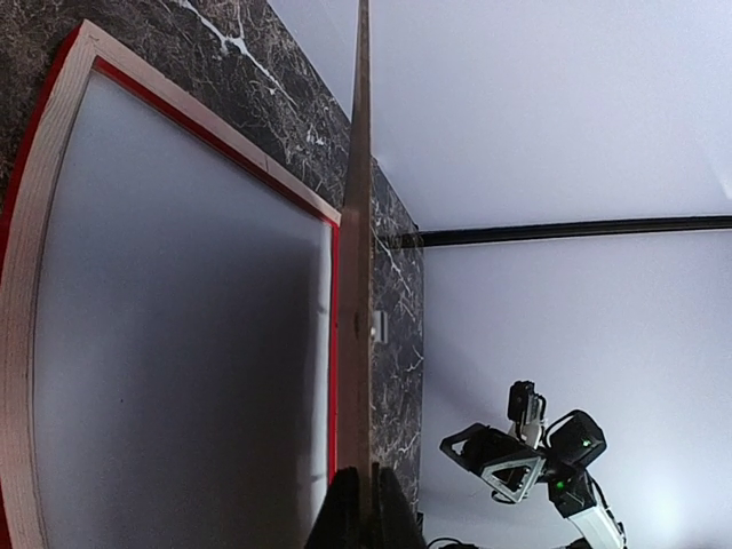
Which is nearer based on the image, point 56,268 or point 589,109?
point 56,268

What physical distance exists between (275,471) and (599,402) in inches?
33.30

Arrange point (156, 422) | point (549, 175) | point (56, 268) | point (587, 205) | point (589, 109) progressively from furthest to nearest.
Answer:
point (587, 205) → point (549, 175) → point (589, 109) → point (156, 422) → point (56, 268)

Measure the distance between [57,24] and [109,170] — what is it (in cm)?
8.8

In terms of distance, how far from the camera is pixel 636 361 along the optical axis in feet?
2.60

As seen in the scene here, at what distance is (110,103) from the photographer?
0.17 metres

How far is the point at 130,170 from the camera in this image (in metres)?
0.19

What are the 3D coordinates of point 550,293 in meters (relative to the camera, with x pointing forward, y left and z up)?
(0.909, -0.491, -0.044)

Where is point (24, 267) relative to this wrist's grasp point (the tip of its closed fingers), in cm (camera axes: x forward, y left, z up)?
(3.1, 14.1, 5.8)

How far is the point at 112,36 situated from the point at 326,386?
0.37 metres

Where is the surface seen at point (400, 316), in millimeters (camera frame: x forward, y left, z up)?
(719, -82, -74)

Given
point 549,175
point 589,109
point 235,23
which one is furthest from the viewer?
point 549,175

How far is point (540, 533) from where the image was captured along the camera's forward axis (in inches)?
29.82

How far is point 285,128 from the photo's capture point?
0.36 metres

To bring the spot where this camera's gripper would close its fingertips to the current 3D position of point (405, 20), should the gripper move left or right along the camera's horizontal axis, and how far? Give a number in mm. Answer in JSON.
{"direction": "right", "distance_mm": 54}

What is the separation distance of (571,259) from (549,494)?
635 millimetres

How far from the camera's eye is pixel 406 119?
1.849 feet

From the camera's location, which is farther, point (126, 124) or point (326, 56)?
point (326, 56)

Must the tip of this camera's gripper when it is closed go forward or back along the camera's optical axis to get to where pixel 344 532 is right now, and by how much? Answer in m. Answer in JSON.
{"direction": "back", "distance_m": 0.029}

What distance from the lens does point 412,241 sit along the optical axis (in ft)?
2.78

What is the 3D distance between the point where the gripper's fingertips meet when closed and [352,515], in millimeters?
23

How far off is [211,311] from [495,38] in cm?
43.4

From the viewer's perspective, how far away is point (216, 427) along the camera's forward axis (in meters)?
0.24

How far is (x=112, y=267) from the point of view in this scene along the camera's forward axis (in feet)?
0.58

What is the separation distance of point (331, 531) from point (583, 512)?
60.5cm

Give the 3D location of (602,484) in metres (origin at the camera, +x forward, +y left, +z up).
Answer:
(0.749, -0.613, -0.519)

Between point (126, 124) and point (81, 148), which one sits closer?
point (81, 148)
